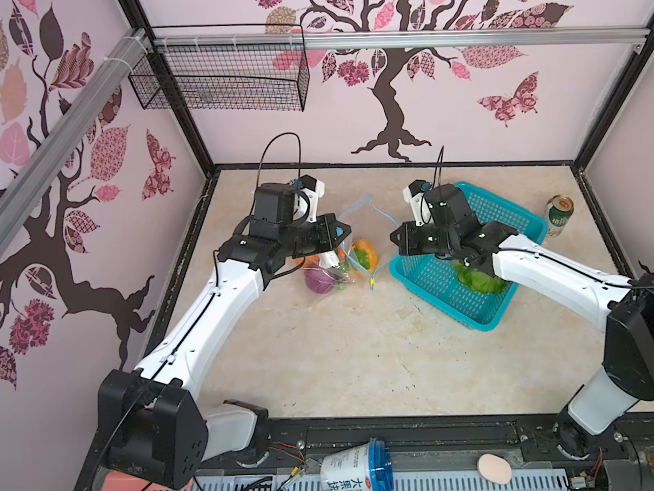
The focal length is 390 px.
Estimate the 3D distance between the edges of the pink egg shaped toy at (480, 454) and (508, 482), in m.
0.065
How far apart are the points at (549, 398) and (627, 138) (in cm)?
73.7
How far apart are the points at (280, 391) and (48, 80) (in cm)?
72.5
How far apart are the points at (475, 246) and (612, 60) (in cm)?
77.1
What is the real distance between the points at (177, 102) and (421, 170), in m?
0.716
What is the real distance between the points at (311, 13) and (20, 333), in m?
0.819
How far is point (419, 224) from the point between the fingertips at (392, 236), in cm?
10.3
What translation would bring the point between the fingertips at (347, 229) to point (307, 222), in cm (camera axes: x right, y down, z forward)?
-6.3, -1.9, -10.8
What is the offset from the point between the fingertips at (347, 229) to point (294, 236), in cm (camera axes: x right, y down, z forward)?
-8.0, 0.4, -13.5
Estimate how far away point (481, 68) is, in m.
1.040
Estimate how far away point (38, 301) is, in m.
0.658
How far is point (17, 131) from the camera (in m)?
0.618
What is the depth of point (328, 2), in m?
0.896
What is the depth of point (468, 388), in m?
0.829
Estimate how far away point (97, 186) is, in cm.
79.3
